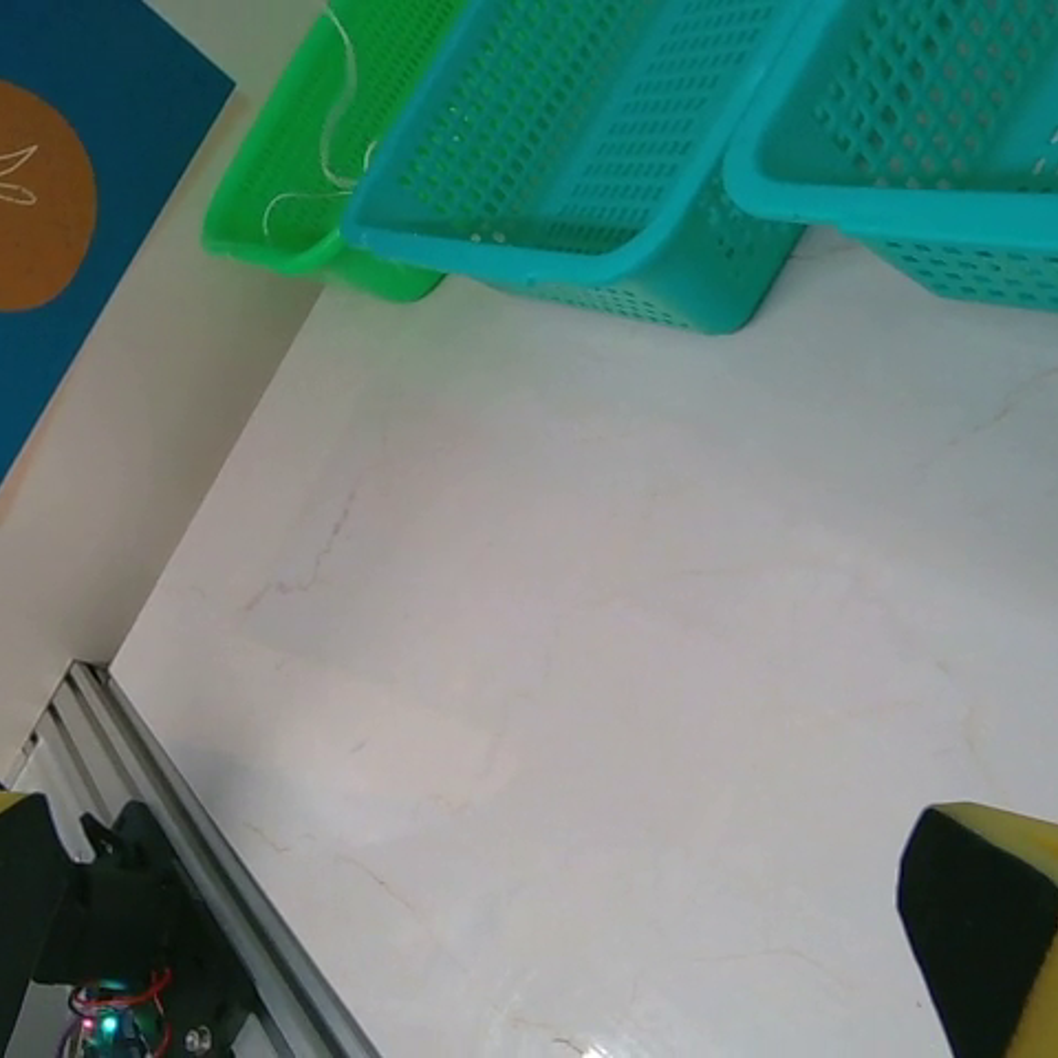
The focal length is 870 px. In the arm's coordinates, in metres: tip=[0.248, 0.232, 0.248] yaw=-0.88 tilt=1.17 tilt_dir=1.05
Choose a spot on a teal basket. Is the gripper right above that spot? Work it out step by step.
Teal basket: at (988, 142)
Where the gripper would land: (1003, 992)
Offset right in the image ≈ 0.088 m
Offset up in the image ≈ 0.297 m
Image right, in the arm's axes = (cos(yaw), sin(yaw)) = (cos(-0.88), sin(-0.88)) = (0.637, -0.771)
Image up, in the arm's axes = (-sin(yaw), cos(yaw)) = (0.771, 0.637)
Move = offset right × image right + offset up × image up = 0.088 × (0.637, -0.771) + 0.297 × (0.771, 0.637) = (0.285, 0.121) m
New position = tip + move = (0.248, 0.232) + (0.285, 0.121) = (0.533, 0.353) m
Distance to move = √(0.285² + 0.121²) = 0.310 m
Lined up (within 0.02 m)? 0.310 ≥ 0.02, so no
